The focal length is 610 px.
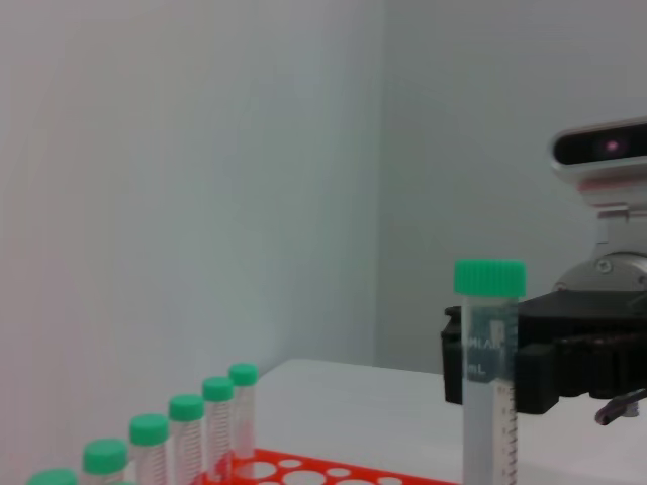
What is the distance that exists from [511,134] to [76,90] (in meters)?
0.936

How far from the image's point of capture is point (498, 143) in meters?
1.231

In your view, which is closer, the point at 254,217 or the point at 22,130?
the point at 22,130

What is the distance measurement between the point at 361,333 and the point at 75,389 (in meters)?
0.780

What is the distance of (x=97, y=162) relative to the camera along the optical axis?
51.4 centimetres

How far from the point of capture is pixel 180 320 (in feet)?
2.078

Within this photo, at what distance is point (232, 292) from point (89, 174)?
0.267m

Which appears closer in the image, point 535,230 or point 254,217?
point 254,217

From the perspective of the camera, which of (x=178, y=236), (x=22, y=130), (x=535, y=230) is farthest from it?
(x=535, y=230)

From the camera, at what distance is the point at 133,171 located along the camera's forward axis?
0.556 metres

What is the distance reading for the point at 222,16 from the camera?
27.17 inches

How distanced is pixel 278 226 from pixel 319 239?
158mm

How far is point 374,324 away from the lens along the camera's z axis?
1312 millimetres

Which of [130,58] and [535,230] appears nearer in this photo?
[130,58]

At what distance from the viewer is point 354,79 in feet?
3.687

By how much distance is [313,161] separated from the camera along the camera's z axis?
0.956 m

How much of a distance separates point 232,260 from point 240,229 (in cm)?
4.0

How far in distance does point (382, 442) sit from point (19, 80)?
0.442 m

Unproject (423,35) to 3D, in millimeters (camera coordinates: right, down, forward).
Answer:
(217, -428, 1264)

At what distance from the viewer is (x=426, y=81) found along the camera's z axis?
4.156 ft

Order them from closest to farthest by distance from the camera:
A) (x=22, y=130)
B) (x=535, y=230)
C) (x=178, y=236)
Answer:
(x=22, y=130), (x=178, y=236), (x=535, y=230)

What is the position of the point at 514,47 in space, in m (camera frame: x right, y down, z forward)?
(0.384, -0.385, 1.212)

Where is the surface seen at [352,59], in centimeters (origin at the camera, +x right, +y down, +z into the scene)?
(6.4, -33.4, 110.8)
